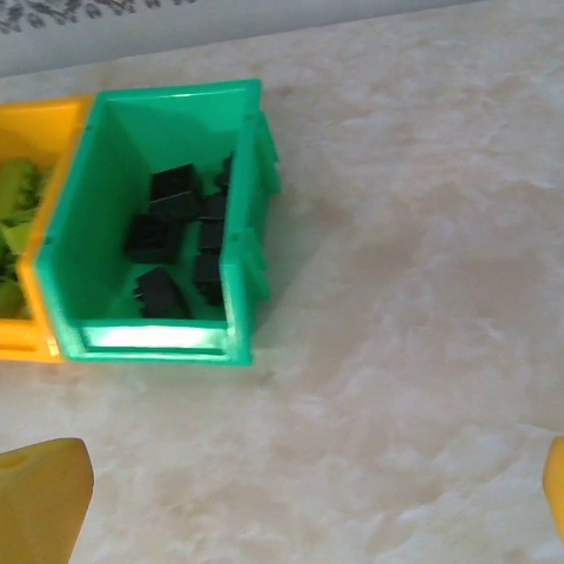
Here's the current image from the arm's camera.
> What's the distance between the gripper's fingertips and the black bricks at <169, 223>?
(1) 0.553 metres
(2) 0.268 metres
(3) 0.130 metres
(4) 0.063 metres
2
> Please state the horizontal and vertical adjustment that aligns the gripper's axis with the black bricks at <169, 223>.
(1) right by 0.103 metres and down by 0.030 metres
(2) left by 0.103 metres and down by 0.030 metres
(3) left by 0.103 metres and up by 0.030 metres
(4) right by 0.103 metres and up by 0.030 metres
2
